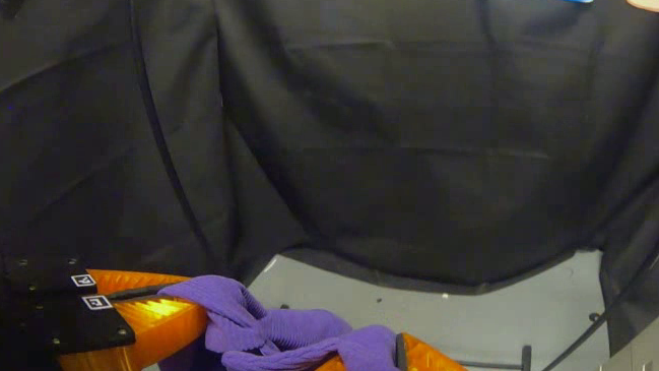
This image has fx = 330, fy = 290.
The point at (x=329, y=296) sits 1.07 m from the camera.
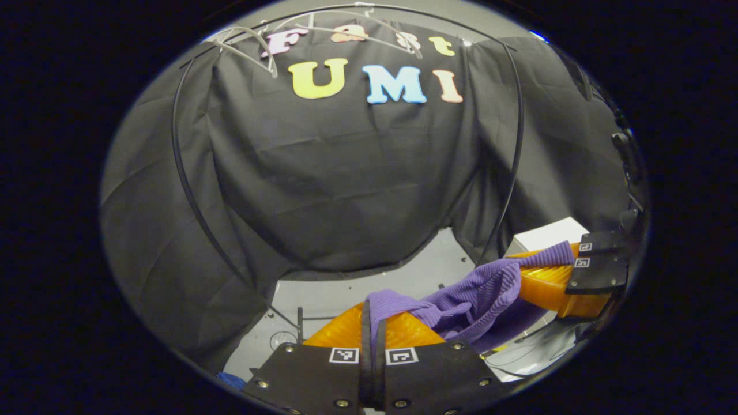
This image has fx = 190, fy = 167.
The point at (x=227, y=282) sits 0.60 m from the camera.
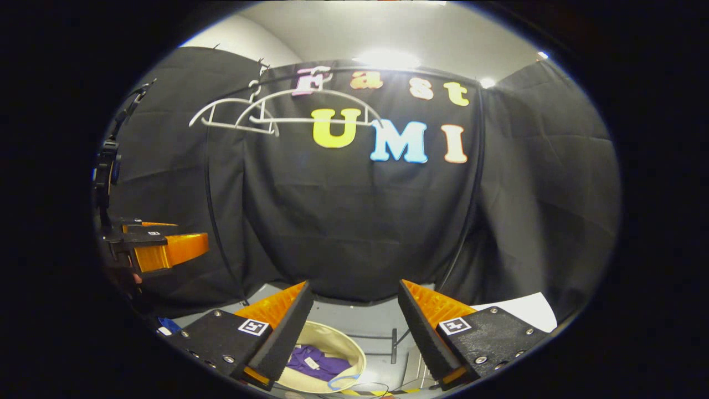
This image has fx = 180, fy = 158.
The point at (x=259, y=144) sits 1.01 m from the camera.
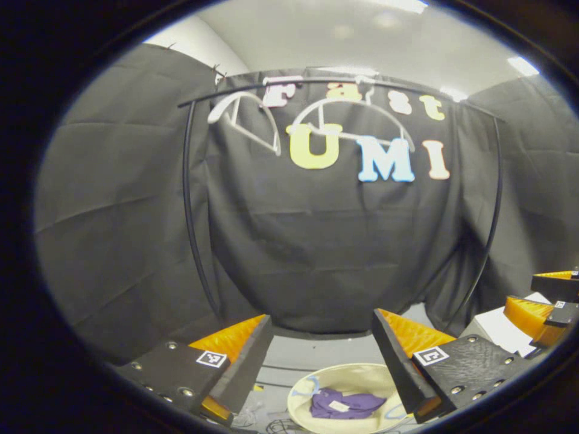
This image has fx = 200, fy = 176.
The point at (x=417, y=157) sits 0.96 m from the camera.
